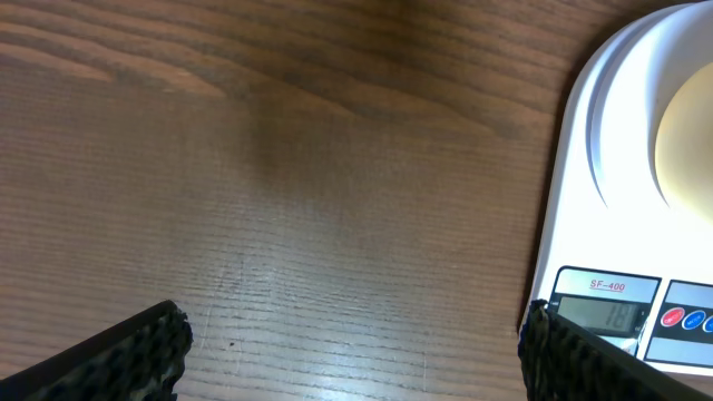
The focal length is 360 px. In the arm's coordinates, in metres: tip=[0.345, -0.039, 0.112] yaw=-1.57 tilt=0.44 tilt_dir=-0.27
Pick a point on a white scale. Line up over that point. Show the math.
White scale: pixel (625, 271)
Spot straight below the gripper: (333, 250)
Error right in the picture: about 0.172 m
Error up in the picture: about -0.011 m
Picture right, in the arm's axes = (cos(yaw), sin(yaw)) = (cos(-1.57), sin(-1.57)) = (0.001, -1.000)
Picture up, in the arm's axes = (-sin(yaw), cos(yaw)) = (1.000, 0.001)
Move = error right * picture right + error up * picture up = 0.172 * (0.001, -1.000) + (-0.011) * (1.000, 0.001) = (-0.011, -0.172) m
New position = tip + move = (0.345, -0.039) + (-0.011, -0.172) = (0.334, -0.211) m
Length of the move = sqrt((-0.011)^2 + (-0.172)^2) = 0.172 m
Already lined up (within 0.02 m)? 0.172 >= 0.02, so no
